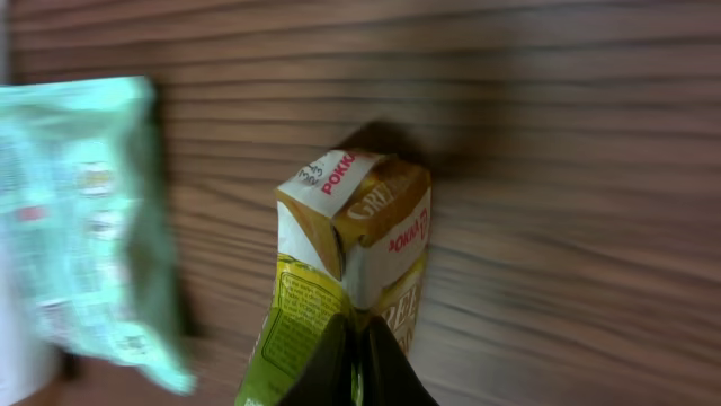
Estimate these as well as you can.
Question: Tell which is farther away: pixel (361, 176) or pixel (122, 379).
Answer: Pixel (122, 379)

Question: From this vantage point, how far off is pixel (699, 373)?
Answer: About 12.0 centimetres

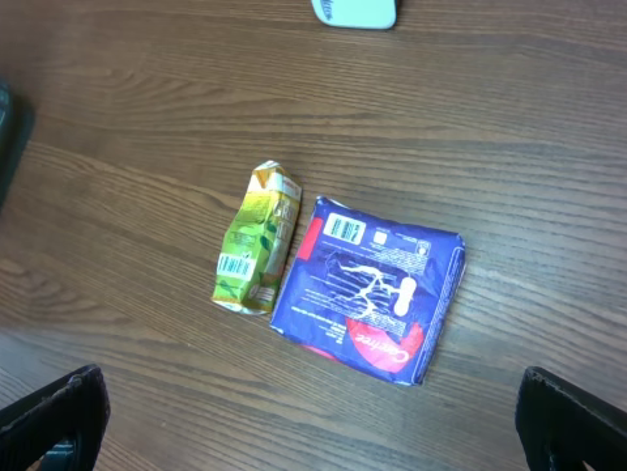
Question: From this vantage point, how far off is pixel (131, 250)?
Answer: About 48.8 centimetres

